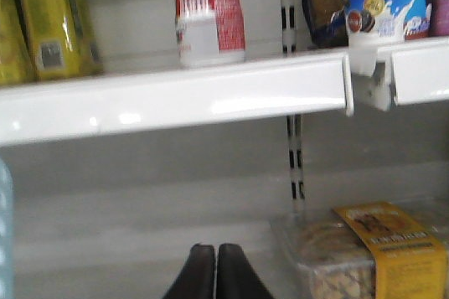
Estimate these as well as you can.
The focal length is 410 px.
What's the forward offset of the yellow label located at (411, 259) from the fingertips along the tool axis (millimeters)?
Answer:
Approx. 260 mm.
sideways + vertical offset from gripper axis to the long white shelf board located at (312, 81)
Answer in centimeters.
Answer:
Move the gripper 5.9 cm to the right and 3.2 cm up.
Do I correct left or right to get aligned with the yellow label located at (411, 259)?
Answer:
The answer is right.
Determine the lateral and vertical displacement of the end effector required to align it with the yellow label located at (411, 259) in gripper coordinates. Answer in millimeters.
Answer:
In the gripper's own frame, pointing the fingers straight at the yellow label located at (411, 259) calls for a shift of 200 mm to the right and 164 mm down.
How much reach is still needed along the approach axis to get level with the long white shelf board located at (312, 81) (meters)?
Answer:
Approx. 0.153 m.
